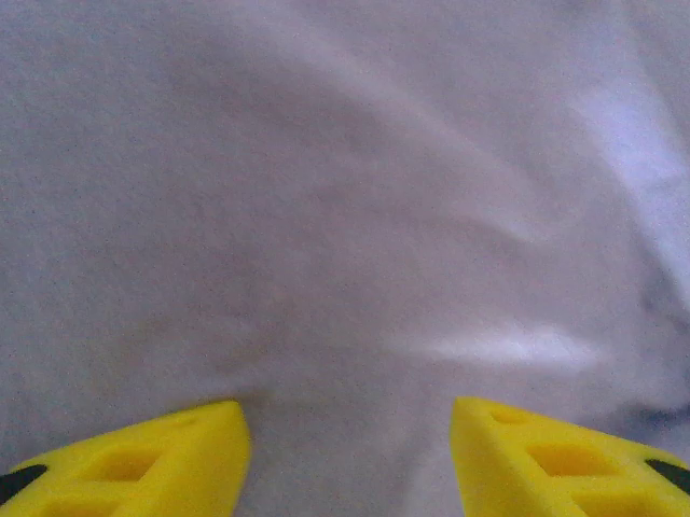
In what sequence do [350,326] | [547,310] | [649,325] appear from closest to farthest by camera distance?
[350,326] → [547,310] → [649,325]

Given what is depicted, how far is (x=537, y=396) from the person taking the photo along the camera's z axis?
13.4cm

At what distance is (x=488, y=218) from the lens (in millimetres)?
118

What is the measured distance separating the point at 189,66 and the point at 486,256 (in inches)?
3.45

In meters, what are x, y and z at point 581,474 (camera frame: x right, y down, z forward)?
(0.041, 0.036, 0.070)

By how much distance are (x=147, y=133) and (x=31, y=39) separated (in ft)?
0.069

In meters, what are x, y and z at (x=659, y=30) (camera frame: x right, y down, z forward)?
(0.114, -0.082, 0.150)

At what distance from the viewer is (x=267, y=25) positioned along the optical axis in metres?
0.086

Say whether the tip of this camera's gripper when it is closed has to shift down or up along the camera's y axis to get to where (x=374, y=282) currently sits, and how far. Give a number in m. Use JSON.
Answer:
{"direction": "up", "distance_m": 0.030}

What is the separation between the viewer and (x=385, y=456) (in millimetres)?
102

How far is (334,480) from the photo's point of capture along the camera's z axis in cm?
9.6

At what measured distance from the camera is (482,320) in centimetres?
12.0

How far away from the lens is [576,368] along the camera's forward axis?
143 mm

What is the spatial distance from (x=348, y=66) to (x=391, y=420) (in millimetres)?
83

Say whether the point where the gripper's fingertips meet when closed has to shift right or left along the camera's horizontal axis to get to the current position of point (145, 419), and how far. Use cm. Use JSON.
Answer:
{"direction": "left", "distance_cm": 3.7}

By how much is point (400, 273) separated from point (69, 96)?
0.249 feet

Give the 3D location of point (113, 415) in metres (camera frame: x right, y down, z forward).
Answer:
(-0.041, 0.028, 0.077)

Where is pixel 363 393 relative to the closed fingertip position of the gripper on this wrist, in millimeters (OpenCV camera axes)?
(5, -4, 5)

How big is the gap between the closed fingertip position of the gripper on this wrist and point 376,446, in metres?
0.014

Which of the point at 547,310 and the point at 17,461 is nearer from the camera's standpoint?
the point at 17,461

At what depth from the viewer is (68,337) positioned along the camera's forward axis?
2.81 inches

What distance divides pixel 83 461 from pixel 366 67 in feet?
0.308

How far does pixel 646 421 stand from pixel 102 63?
0.211 m

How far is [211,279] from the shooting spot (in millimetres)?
82

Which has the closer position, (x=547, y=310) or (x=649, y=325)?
(x=547, y=310)

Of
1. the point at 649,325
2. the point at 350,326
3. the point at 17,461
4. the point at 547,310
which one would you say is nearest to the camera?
the point at 17,461

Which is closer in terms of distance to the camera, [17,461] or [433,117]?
[17,461]
